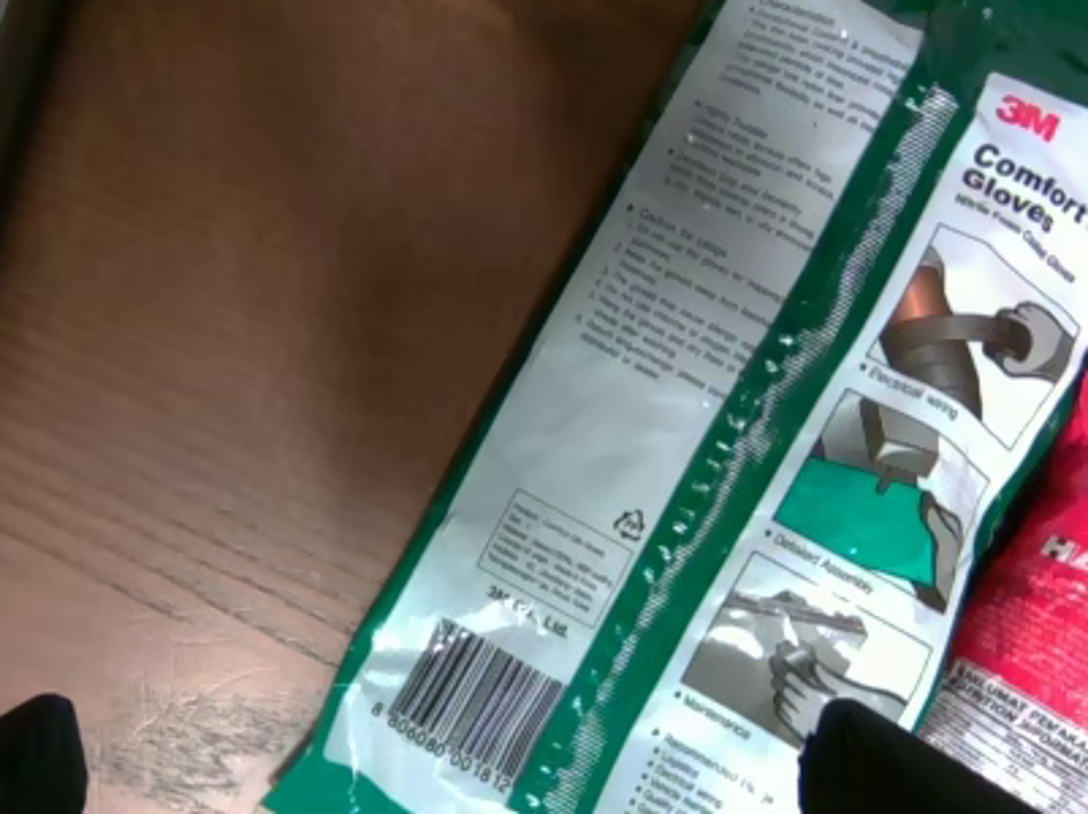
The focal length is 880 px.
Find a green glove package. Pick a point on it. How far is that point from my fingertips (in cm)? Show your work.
Where the fingertips would meet: pixel (427, 748), depth ≈ 9.5 cm
Green glove package: pixel (934, 139), depth ≈ 22.5 cm
Forward = object depth - fingertip depth = 22.5 - 9.5 = 13.0 cm
Right of the fingertips ≈ 12.9 cm
Down from the fingertips ≈ -11.0 cm
Distance = sqrt(forward^2 + right^2 + down^2) = sqrt(13.0^2 + 12.9^2 + (-11.0)^2) = 21.4 cm
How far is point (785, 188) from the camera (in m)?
0.227
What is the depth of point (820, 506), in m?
0.223
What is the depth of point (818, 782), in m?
0.092
